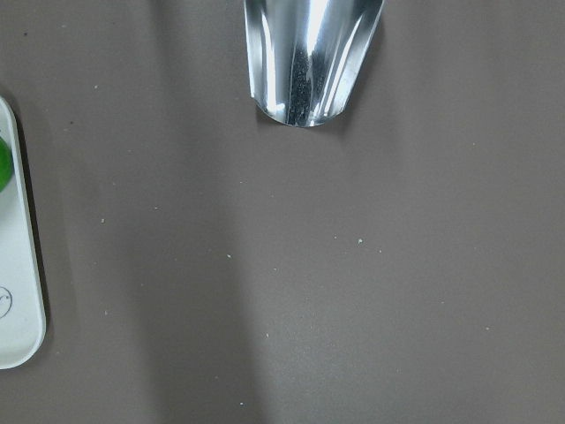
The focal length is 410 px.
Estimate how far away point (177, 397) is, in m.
0.333
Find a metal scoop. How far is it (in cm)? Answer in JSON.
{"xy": [306, 44], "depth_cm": 28.7}
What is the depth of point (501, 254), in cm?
32.0
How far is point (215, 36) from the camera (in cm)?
31.4
